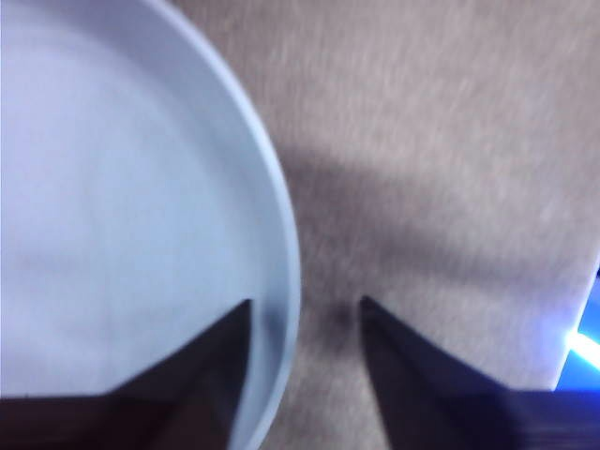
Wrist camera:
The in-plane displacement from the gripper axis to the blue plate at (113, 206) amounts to 6.8 cm left and 2.5 cm up.
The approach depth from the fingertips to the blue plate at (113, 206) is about 3.7 cm.
